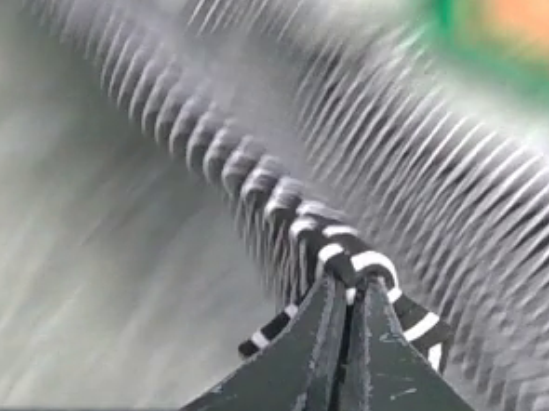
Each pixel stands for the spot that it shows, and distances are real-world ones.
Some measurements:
distance from pixel column 56, row 278 to pixel column 58, row 363:
4.9cm
measured distance pixel column 114, row 205 to pixel column 369, row 296:
36.4cm
pixel column 229, row 246 distance from viewpoint:
52.5cm
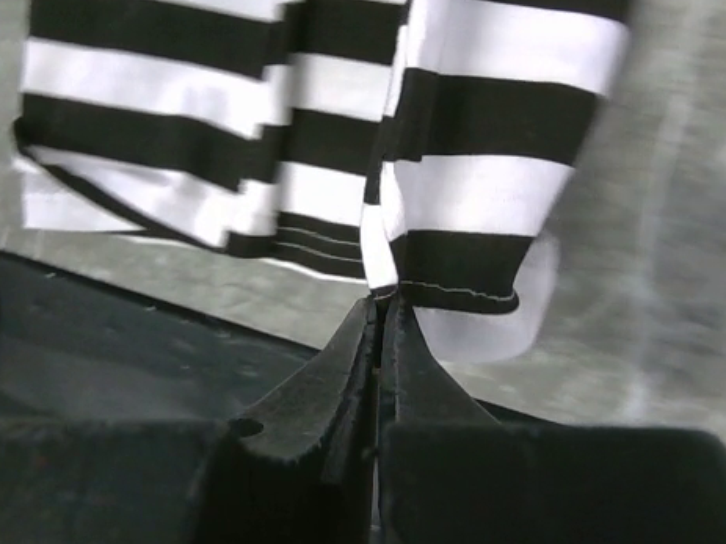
distance from pixel column 640, row 259 to pixel column 439, row 245:
6.7cm
measured distance pixel column 212, row 226 to pixel column 47, row 389:
12.1cm
pixel column 212, row 226 distance from viewpoint:
22.8cm
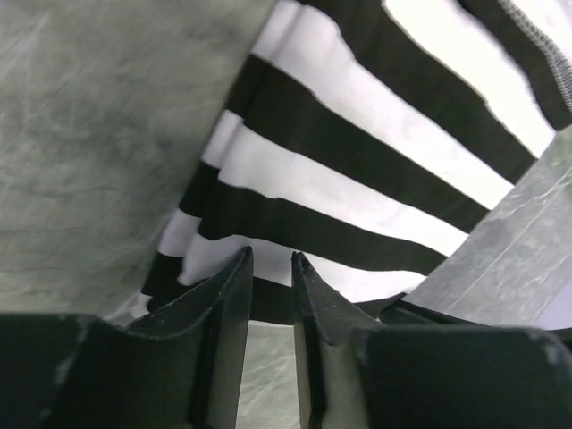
distance from pixel column 546, row 281 to pixel column 138, row 348:
63.2cm
measured distance pixel column 272, row 62 to pixel column 416, row 32:
5.8cm
pixel column 416, row 32 distance from viewpoint:
13.1cm
